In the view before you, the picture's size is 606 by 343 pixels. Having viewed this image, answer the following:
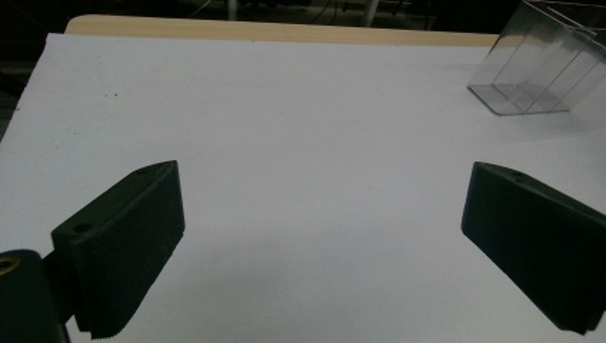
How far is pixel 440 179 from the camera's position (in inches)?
10.38

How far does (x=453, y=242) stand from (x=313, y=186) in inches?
4.25

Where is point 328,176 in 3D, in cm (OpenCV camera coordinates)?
(1.9, 0.4, 24.3)

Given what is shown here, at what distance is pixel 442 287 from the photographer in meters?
0.196

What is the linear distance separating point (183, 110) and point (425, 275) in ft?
0.741

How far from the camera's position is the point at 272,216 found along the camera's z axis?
0.209 m

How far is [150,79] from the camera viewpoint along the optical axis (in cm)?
28.5

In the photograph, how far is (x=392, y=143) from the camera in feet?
0.930

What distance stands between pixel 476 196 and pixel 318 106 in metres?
0.222

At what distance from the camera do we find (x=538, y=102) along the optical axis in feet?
1.163

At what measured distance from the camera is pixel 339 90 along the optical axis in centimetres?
32.7

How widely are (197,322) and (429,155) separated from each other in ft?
0.753

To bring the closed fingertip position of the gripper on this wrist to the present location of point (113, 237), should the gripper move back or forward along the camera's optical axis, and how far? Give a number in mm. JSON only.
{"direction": "back", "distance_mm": 49}

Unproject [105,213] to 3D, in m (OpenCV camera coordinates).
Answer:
(-0.041, 0.009, 0.064)

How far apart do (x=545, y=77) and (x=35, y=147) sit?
1.517 feet

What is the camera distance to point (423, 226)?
0.226 meters

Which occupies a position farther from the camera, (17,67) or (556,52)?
(17,67)

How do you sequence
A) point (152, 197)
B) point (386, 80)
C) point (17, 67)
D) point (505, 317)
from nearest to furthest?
1. point (152, 197)
2. point (505, 317)
3. point (386, 80)
4. point (17, 67)

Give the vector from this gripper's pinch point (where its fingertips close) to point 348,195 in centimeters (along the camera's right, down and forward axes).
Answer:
(2.4, 1.6, 12.2)

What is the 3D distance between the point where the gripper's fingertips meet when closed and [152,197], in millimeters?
59

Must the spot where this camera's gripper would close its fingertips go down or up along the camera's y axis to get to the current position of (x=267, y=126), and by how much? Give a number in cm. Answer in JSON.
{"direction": "up", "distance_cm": 4.1}

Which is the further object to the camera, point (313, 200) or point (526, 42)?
point (526, 42)

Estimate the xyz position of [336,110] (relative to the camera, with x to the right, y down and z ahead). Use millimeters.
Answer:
(33, -60, 303)

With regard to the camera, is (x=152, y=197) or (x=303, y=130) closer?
(x=152, y=197)

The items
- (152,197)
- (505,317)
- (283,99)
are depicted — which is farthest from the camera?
(283,99)

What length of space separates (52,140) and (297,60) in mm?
243

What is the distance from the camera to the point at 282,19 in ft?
6.077
